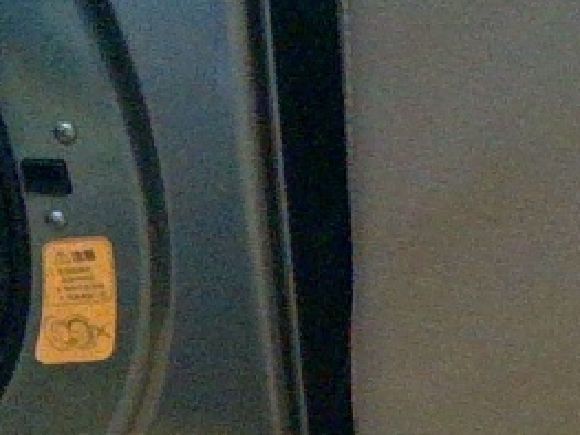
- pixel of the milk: not found
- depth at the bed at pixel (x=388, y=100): not visible
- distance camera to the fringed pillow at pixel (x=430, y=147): fringed pillow not visible
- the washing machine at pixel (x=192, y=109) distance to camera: 33.6 cm
